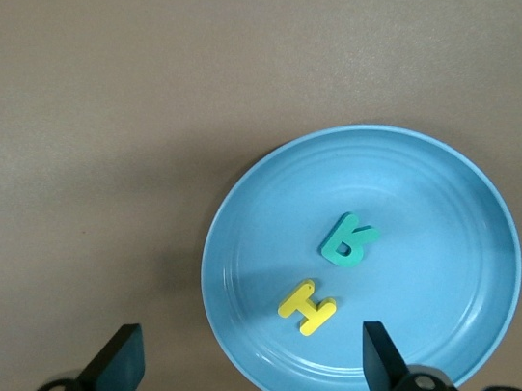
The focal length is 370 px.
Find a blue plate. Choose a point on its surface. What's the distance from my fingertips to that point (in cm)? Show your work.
Where the fingertips would meet: at (253, 327), depth: about 16.4 cm
Blue plate: at (437, 277), depth: about 24.8 cm
Ahead = object depth - fingertip depth = 24.8 - 16.4 = 8.4 cm
Right of the fingertips: about 11.7 cm
Down from the fingertips: about -0.3 cm
Total distance = sqrt(ahead^2 + right^2 + down^2) = sqrt(8.4^2 + 11.7^2 + (-0.3)^2) = 14.4 cm
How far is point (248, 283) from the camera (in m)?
0.253
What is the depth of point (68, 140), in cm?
24.4
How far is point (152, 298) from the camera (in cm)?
26.6
